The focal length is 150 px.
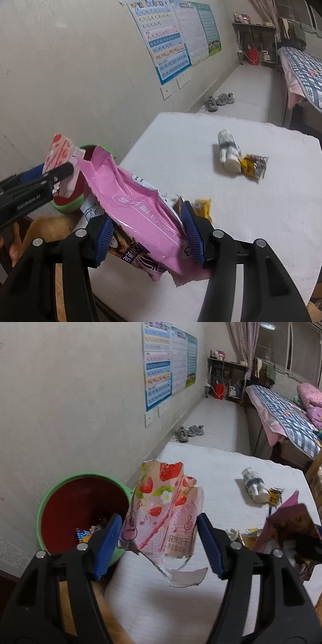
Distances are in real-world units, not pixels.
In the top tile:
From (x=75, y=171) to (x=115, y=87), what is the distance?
58.0cm

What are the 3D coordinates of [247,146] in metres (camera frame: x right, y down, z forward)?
(0.207, -0.037, 0.323)

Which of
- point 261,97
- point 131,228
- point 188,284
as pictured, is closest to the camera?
point 131,228

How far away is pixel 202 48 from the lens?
1.025 meters

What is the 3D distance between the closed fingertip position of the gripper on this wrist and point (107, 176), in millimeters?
46

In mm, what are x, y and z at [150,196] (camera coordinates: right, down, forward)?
(-8, 28, 116)

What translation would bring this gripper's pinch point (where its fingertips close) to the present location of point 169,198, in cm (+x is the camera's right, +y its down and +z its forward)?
(2.6, 3.3, 17.3)

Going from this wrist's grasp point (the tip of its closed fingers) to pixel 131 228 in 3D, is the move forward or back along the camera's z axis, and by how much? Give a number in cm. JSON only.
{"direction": "back", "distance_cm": 3.7}

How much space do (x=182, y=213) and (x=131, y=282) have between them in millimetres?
208

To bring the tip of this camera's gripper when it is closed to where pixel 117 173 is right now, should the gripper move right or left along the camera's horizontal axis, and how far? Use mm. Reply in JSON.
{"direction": "left", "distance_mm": 27}

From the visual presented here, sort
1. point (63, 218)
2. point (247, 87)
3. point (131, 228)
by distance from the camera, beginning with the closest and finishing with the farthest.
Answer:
point (131, 228), point (63, 218), point (247, 87)

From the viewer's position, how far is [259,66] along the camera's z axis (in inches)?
65.68

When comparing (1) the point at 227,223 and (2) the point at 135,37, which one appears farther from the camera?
(2) the point at 135,37

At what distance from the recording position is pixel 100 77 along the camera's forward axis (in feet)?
1.814

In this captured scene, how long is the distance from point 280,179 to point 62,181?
1.275 ft

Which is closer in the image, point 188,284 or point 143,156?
point 188,284

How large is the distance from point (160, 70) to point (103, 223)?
2.995ft

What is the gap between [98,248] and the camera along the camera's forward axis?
0.214ft

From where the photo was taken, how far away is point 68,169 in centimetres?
16.8

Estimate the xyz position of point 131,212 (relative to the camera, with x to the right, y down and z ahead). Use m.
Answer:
(-0.020, 0.036, 0.100)

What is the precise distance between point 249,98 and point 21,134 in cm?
165.5

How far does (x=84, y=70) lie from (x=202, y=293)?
2.494 feet

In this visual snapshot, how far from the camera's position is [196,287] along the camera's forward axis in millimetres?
175

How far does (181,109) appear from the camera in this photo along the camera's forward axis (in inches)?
41.92

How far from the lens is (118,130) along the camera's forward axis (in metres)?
0.728

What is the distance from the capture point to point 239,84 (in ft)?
4.550
